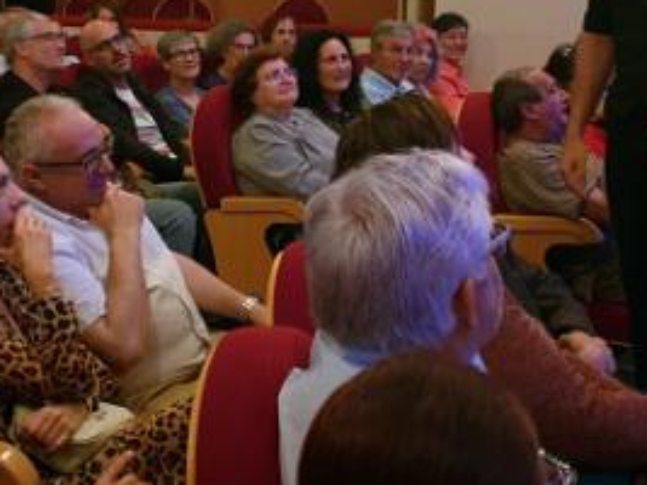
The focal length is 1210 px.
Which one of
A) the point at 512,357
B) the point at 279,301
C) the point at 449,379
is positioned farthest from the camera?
the point at 279,301

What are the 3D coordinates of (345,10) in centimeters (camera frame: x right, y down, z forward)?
(16, -166, 858)

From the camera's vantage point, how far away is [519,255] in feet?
10.4

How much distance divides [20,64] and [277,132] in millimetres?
1087

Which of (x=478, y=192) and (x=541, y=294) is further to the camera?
(x=541, y=294)

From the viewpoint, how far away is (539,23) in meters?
6.08

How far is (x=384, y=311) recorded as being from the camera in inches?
48.6

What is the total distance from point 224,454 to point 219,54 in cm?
415

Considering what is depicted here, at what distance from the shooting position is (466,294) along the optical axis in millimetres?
1277

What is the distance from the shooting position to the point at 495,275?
1.33m

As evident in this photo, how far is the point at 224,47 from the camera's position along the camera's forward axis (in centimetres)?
531

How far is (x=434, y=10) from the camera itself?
6309 mm

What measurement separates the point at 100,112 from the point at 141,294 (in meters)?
2.44

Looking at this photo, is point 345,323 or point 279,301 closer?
point 345,323

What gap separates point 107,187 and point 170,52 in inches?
113

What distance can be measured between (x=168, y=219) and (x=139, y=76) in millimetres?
1751

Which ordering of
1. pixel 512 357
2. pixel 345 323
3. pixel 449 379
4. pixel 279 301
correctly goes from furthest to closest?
pixel 279 301
pixel 512 357
pixel 345 323
pixel 449 379

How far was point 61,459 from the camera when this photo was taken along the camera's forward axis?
179 cm

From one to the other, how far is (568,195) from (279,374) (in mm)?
2135

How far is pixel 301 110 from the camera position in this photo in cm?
396

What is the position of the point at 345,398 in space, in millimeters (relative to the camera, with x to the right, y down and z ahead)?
(13, 101, 798)

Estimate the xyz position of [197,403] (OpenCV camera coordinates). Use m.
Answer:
(-0.14, 0.18, 1.35)
